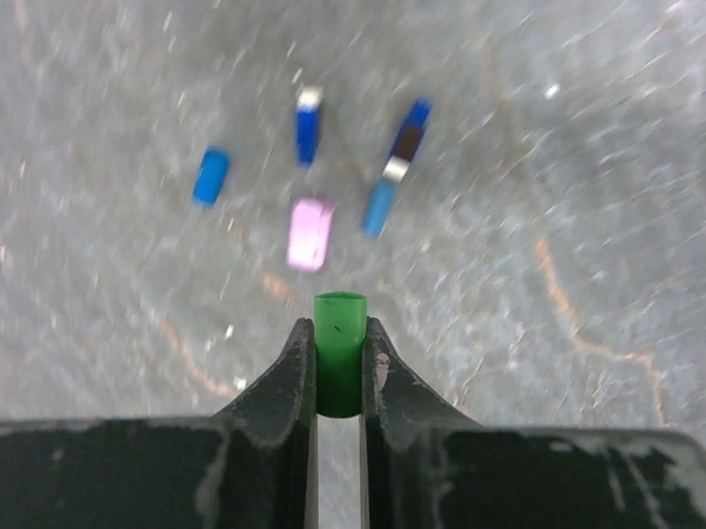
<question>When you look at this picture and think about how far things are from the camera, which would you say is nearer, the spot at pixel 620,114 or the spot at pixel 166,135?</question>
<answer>the spot at pixel 620,114</answer>
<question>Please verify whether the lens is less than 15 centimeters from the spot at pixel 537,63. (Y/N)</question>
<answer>N</answer>
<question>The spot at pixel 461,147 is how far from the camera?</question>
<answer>around 25.8 centimeters</answer>
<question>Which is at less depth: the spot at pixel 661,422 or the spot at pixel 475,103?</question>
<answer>the spot at pixel 475,103</answer>
